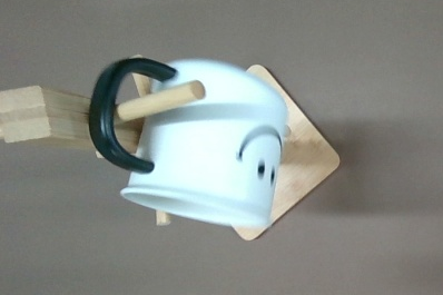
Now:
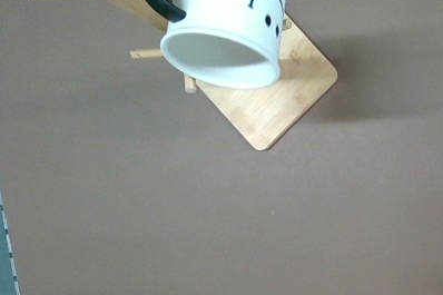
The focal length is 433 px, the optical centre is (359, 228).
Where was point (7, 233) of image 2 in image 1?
out of view
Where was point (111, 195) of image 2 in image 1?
[77, 276]
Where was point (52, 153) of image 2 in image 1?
[11, 225]
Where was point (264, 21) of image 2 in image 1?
[256, 172]
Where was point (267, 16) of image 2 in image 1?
[261, 163]
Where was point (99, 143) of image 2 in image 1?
[66, 218]
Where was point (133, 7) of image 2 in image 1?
[87, 147]
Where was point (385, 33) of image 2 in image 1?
[395, 119]
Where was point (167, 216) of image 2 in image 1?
out of view
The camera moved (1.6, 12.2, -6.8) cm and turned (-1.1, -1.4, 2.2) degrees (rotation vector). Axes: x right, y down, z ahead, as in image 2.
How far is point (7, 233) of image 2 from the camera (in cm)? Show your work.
Same point in image 1: out of view, so can't triangulate
Estimated depth ≈ 70.0 cm
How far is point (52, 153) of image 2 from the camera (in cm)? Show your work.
Same point in image 1: (11, 225)
Lens distortion: too large to triangulate
Estimated depth ≈ 67.1 cm
